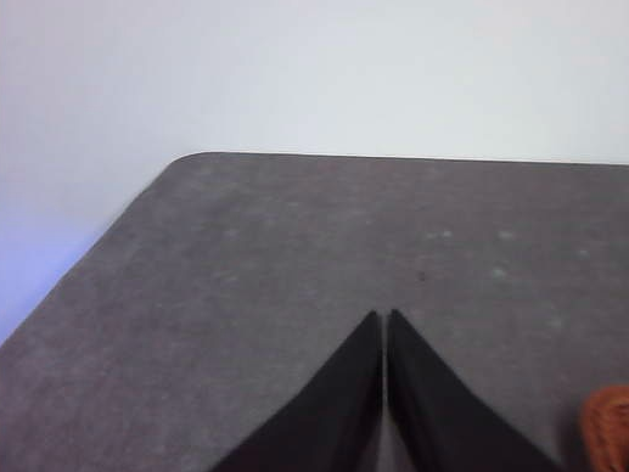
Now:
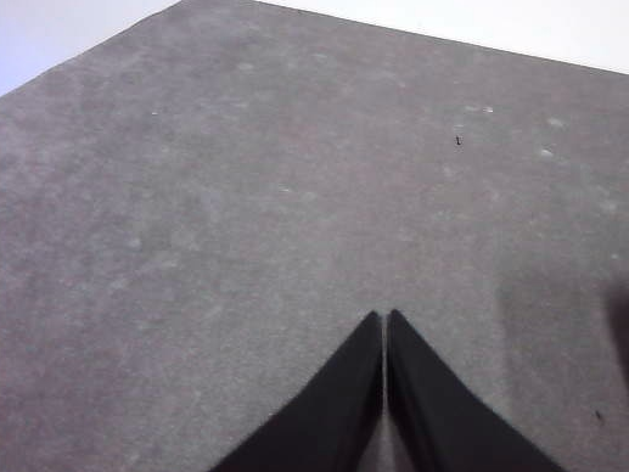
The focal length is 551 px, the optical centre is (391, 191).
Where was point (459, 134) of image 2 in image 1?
[421, 268]
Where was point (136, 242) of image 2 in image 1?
[159, 451]
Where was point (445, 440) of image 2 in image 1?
on the gripper
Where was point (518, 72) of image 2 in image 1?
[470, 182]
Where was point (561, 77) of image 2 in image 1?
[509, 179]
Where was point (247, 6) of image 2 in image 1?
[223, 160]
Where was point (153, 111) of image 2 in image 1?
[155, 304]
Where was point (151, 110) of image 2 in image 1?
[153, 303]
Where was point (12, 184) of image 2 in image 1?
[50, 411]
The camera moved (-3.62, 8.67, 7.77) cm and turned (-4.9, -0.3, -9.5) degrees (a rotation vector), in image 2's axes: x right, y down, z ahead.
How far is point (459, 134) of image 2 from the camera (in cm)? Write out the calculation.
In image 1: (421, 268)
Lens distortion: small
Without the rotation = (421, 268) rotated by (4.9, 0.3, 9.5) degrees = (414, 225)
Parallax in y = 225 - 134 = 91 px
Pixels from centre = 225 - 191 = 34 px
Depth = (focal length * move down - pixels from centre * move ahead) / parallax = (551 * 8.67 - 34 * 7.77) / 91 = (4777.17 - 264.18) / 91 = 4512.99 / 91 = 49.6 cm
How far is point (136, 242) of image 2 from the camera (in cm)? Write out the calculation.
In image 1: (159, 451)
Lens distortion: small
Without the rotation = (159, 451) rotated by (4.9, 0.3, 9.5) degrees = (135, 356)
Parallax in y = 356 - 242 = 114 px
Pixels from centre = 356 - 191 = 165 px
Depth = (focal length * move down - pixels from centre * move ahead) / parallax = (551 * 8.67 - 165 * 7.77) / 114 = (4777.17 - 1282.05) / 114 = 3495.12 / 114 = 30.7 cm
